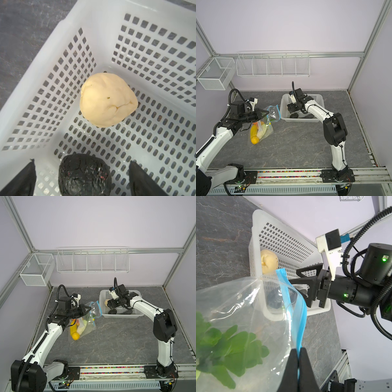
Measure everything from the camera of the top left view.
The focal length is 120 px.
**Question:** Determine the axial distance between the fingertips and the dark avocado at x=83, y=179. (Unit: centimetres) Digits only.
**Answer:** 2.7

